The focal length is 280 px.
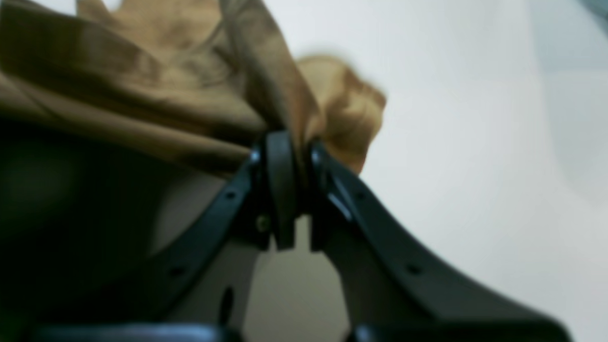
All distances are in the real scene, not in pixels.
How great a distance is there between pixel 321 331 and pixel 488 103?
27.9cm

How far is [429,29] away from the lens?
0.338m

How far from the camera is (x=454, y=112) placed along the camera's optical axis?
289 mm

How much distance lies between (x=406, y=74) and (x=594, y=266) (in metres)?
0.237

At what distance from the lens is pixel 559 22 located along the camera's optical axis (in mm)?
368

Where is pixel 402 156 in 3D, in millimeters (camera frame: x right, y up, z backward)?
(91, 13, -261)

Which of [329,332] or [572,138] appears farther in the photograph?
[572,138]

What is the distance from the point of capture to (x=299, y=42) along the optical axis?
12.21 inches

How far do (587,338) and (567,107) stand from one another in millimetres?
230

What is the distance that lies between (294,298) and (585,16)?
52.2cm

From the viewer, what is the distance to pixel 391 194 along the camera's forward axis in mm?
243

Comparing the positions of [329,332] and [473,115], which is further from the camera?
[473,115]

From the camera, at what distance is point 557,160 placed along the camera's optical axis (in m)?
0.276

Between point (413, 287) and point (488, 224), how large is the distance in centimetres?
23.4

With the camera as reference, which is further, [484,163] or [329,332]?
[484,163]

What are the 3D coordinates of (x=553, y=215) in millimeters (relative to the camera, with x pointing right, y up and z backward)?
(221, -39, -250)

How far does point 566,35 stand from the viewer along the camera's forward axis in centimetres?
35.8

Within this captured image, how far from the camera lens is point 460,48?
32.9 cm

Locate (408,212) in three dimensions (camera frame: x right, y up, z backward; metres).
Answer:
(0.089, -0.035, -0.238)

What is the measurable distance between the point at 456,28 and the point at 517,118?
0.134 metres

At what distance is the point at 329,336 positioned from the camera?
0.629 ft
